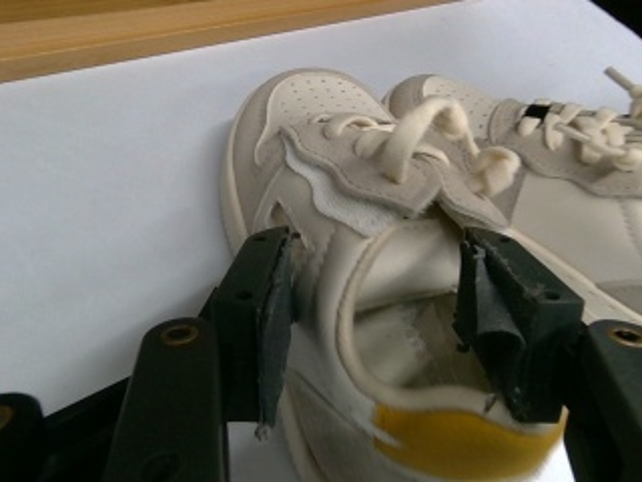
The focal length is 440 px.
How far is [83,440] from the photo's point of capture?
6.4cm

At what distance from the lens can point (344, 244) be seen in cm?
9.6

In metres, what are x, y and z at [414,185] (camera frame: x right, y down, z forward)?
(0.022, -0.013, 0.100)

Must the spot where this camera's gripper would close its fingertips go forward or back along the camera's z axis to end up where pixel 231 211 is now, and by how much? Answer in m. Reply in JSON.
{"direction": "forward", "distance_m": 0.041}

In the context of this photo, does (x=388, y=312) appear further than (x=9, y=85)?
No

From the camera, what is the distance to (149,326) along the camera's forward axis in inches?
5.42

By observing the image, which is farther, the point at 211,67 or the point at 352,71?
the point at 352,71

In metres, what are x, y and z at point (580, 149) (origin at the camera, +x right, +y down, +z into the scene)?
(0.097, -0.034, 0.157)

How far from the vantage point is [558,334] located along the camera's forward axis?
7.1 centimetres

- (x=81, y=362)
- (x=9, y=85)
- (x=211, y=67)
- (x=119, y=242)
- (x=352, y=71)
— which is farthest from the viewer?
(x=352, y=71)

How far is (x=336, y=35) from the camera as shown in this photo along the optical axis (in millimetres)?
255

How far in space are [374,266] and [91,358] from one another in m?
0.089

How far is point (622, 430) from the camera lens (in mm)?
51

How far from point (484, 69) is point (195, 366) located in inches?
11.48

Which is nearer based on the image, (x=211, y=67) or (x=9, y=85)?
(x=9, y=85)

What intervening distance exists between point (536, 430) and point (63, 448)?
7.7 centimetres

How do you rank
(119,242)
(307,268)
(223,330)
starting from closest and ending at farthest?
(223,330), (307,268), (119,242)

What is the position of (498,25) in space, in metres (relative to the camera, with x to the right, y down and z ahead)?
(0.138, -0.168, 0.330)

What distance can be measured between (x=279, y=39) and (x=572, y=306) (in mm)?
214

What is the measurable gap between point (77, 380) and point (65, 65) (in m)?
0.127

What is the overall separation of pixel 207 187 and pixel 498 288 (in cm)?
12.2

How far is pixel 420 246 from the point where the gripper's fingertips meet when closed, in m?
0.013

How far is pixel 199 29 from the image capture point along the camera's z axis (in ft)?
0.684

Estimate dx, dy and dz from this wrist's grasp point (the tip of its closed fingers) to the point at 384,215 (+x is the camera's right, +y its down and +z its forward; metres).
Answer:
(-0.001, -0.008, -0.013)

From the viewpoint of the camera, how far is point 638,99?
0.602 ft

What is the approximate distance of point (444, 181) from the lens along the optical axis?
103 millimetres

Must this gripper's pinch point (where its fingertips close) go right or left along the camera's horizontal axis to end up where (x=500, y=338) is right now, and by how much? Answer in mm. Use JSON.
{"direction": "right", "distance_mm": 17}
